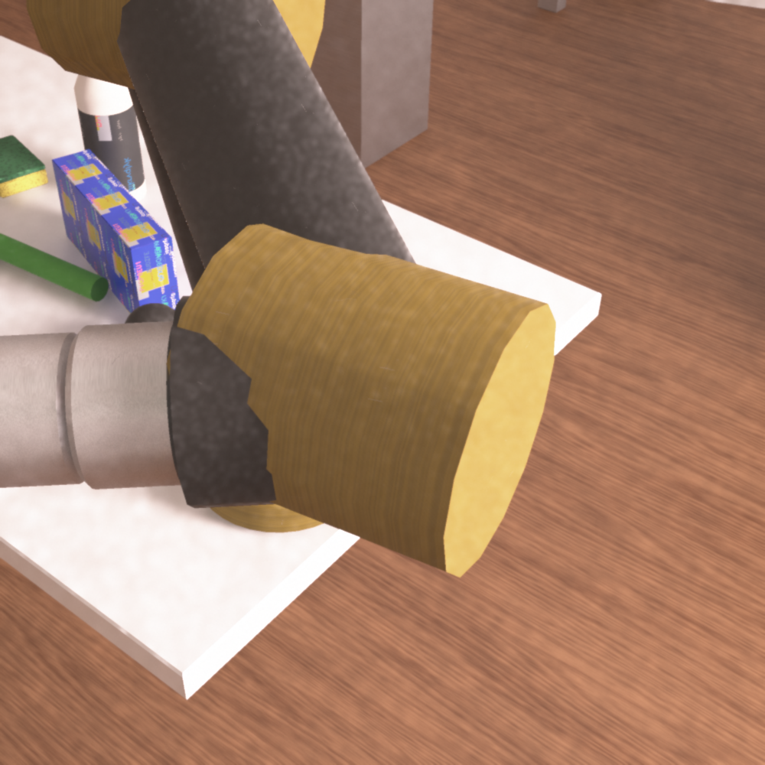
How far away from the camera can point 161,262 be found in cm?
104.1

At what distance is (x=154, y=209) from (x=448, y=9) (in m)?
2.54

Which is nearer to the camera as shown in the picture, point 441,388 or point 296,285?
point 441,388

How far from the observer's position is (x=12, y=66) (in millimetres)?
1493

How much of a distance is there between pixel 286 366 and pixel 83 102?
2.806 feet

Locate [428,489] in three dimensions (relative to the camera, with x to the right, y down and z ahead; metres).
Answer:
(0.016, 0.036, 0.387)

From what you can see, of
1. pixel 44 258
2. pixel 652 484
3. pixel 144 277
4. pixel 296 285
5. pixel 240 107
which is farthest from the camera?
pixel 652 484

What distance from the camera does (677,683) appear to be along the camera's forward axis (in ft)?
5.51

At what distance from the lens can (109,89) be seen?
115.6 cm

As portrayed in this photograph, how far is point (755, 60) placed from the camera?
3.29 metres

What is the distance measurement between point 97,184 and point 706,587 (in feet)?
3.90

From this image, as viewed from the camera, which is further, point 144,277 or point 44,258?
point 44,258

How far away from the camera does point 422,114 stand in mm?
2896

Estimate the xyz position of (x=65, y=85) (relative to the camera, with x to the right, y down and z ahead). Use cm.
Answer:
(-40.6, -38.1, 145.6)

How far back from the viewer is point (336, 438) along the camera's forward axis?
1.301 feet

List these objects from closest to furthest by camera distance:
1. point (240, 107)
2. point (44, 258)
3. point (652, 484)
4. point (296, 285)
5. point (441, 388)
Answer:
point (441, 388)
point (296, 285)
point (240, 107)
point (44, 258)
point (652, 484)

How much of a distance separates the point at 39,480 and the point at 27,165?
904mm

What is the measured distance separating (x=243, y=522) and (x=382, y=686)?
864mm

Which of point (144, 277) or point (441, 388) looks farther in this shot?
point (144, 277)

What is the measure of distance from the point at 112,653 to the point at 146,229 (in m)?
0.88

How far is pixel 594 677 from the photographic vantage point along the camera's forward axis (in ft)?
5.53

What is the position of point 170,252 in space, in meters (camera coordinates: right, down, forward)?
(-0.194, -0.120, 1.041)

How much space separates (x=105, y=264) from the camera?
110.2 cm
